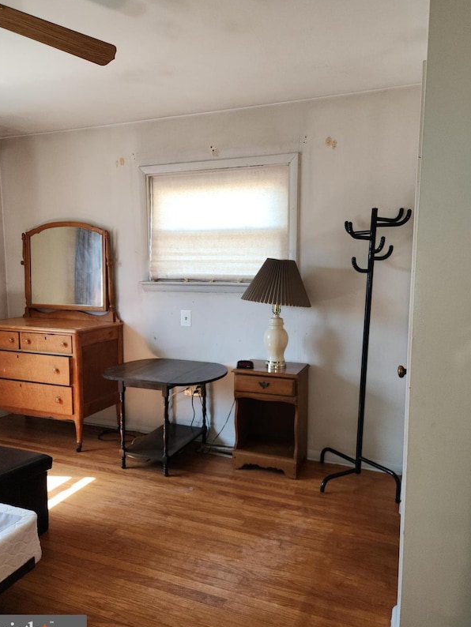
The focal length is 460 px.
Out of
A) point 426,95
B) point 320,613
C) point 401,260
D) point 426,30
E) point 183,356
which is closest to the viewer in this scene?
point 426,95

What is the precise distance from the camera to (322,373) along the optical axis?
3.00 m

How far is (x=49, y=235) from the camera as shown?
365cm

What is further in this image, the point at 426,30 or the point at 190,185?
the point at 190,185

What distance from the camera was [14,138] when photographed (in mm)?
3726

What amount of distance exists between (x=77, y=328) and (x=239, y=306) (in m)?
1.13

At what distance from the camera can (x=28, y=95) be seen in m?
2.82

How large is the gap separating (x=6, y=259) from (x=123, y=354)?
139cm

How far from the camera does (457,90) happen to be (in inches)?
47.2

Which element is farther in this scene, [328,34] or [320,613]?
[328,34]

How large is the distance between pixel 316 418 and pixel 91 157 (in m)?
2.55

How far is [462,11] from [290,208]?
1815 millimetres

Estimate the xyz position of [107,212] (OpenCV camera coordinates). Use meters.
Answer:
(-0.98, -0.78, 3.48)

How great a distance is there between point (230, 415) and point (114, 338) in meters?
1.05

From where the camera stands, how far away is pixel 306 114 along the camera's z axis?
2882 millimetres

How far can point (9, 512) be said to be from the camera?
1.73 meters

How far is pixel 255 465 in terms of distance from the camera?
292cm

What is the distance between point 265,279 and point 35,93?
1807 millimetres

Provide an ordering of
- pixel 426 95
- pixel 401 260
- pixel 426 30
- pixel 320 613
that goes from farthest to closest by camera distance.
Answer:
pixel 401 260
pixel 426 30
pixel 320 613
pixel 426 95

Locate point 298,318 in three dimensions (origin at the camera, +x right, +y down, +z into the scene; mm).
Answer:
(417, 35, 3033)

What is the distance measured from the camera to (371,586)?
185cm

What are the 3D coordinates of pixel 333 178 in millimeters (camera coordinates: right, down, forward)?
(611, -848, 2864)

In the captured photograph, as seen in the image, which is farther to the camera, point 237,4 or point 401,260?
point 401,260
